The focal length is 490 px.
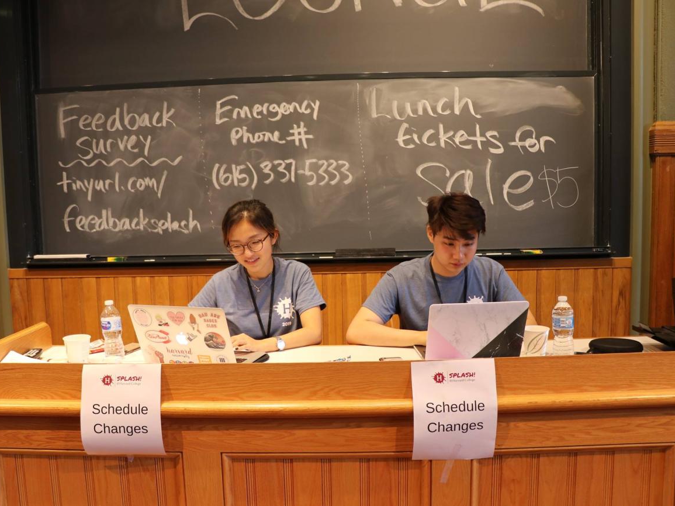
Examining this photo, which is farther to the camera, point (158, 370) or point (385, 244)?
point (385, 244)

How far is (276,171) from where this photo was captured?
8.64 feet

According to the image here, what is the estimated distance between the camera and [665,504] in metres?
1.14

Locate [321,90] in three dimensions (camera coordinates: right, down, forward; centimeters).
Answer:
(-9, -85, 259)

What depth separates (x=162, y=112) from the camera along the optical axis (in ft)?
8.59

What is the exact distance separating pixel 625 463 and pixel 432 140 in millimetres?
1825

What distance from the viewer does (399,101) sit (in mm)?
2584

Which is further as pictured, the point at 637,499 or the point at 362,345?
the point at 362,345

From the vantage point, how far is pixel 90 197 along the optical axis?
105 inches

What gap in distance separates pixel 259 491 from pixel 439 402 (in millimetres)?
464

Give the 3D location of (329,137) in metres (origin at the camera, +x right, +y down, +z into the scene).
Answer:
(-0.04, -0.61, 2.61)

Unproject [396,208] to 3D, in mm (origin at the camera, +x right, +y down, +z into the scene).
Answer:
(315, -239, 2639)

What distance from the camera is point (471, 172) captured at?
262cm

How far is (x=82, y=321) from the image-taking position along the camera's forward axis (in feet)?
8.87

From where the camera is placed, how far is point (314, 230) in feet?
8.71

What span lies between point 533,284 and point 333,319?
1084 mm

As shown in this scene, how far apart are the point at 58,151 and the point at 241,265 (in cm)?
151

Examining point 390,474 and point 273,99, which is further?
point 273,99

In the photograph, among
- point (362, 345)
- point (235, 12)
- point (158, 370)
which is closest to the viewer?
point (158, 370)

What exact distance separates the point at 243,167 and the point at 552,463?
2.03 metres

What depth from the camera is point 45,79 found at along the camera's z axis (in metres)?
2.66

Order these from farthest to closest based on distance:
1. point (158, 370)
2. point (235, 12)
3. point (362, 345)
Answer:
point (235, 12) > point (362, 345) > point (158, 370)

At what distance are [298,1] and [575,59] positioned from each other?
4.87ft
